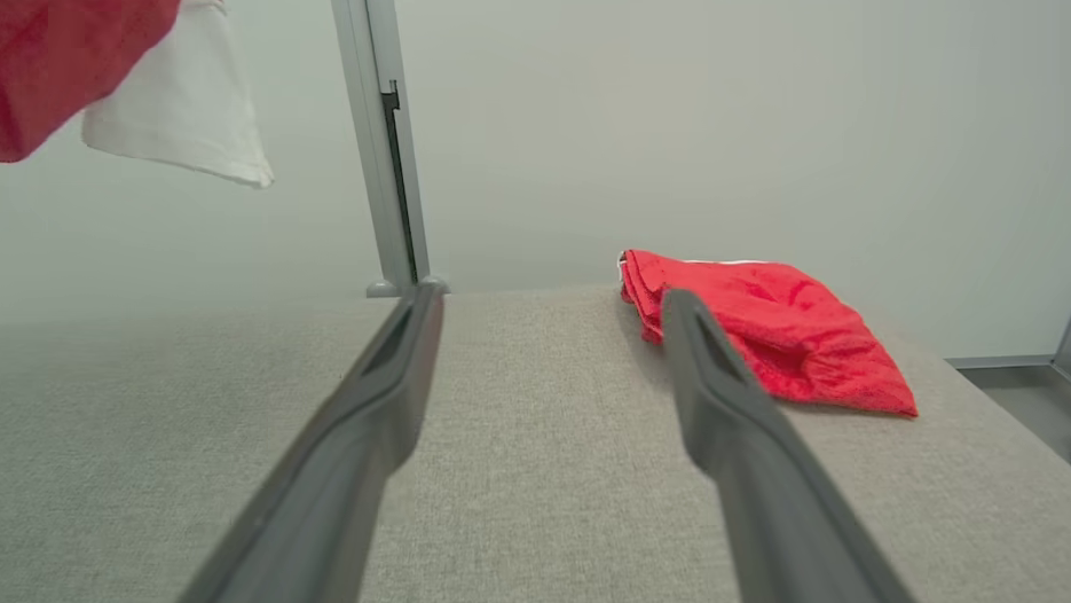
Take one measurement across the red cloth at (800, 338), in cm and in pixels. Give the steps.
Physical size ≈ 18.8 cm
Edges: (623, 261), (906, 385)
Apparent size = √((906 − 623)² + (385 − 261)²) = 309 px
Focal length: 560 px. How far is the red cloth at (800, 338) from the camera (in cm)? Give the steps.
Depth = focal length × physical size ÷ apparent size = 560 × 18.8 ÷ 309 = 34.1 cm
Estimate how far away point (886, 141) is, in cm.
70.1
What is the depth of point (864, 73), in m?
0.664
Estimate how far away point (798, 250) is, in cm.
76.1
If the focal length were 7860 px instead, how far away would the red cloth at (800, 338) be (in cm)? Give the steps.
Depth = focal length × physical size ÷ apparent size = 7860 × 18.8 ÷ 309 = 478.2 cm
